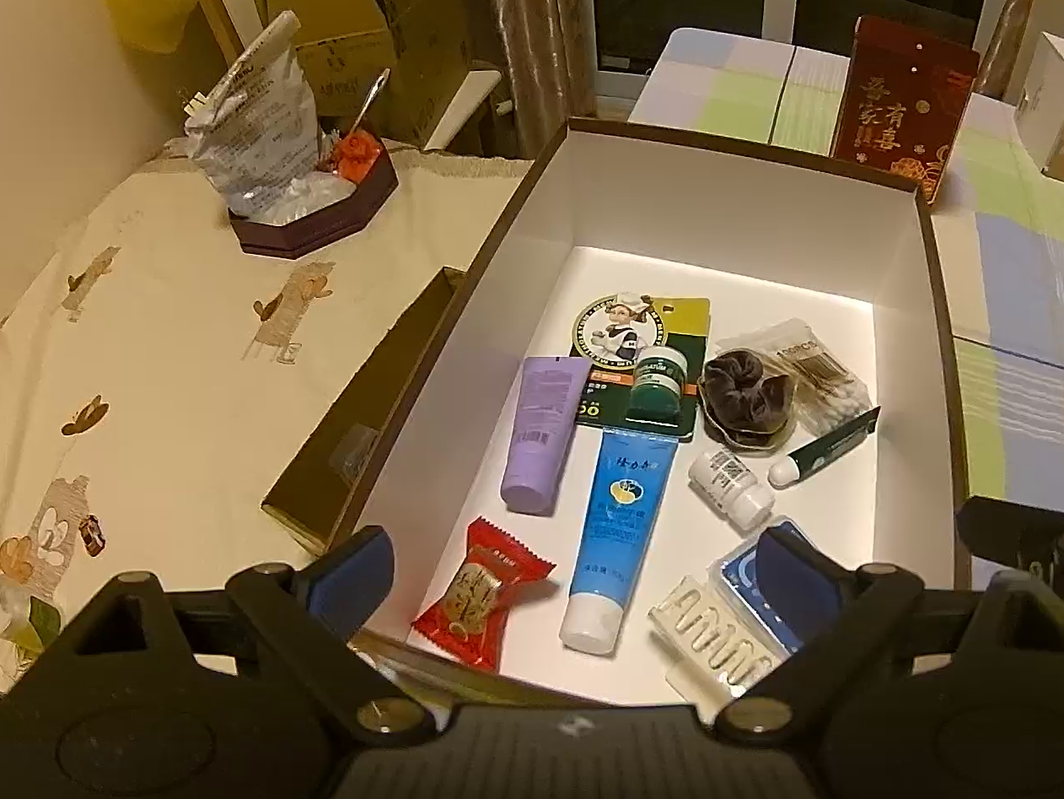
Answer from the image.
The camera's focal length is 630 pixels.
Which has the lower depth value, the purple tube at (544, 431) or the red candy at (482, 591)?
red candy
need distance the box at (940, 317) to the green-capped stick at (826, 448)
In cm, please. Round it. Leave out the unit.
11
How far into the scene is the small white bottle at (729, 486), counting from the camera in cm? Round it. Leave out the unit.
34
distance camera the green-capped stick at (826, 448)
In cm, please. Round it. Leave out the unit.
36
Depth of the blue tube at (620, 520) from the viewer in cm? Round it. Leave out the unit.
33
